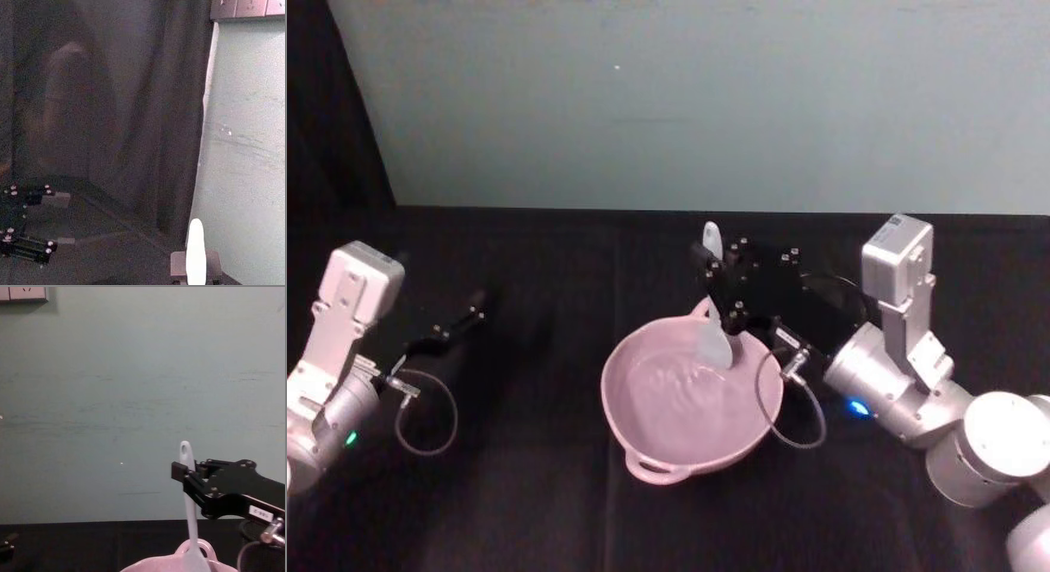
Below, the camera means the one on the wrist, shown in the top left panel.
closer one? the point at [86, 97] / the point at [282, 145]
The point at [282, 145]
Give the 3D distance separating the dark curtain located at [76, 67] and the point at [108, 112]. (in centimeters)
Approximately 14.4 cm
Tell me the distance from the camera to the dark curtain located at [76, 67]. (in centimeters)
Approximately 83.2 cm
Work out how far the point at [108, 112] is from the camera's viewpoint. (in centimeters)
Approximately 88.7 cm
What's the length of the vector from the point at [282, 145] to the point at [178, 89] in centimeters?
Approximately 32.0 cm
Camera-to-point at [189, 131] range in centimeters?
Approximately 90.7 cm
